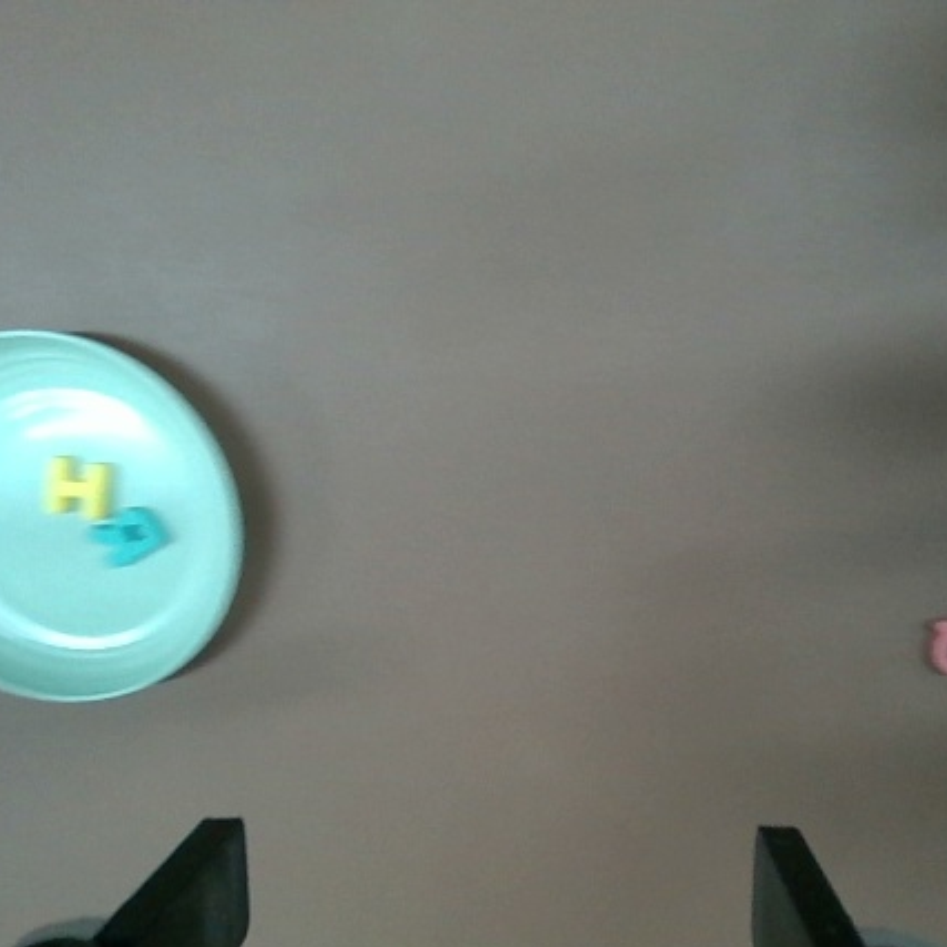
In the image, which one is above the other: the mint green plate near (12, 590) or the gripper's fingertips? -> the mint green plate near (12, 590)
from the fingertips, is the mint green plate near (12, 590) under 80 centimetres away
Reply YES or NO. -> YES
